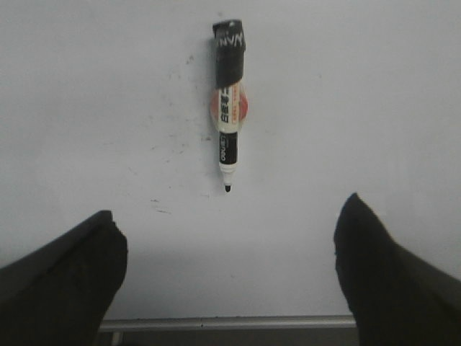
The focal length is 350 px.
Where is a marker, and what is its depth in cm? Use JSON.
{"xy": [229, 39], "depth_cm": 23.9}
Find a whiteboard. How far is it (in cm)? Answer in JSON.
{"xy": [353, 82], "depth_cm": 28.0}
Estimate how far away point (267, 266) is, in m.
0.359
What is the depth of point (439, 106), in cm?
28.7
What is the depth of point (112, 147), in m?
0.307
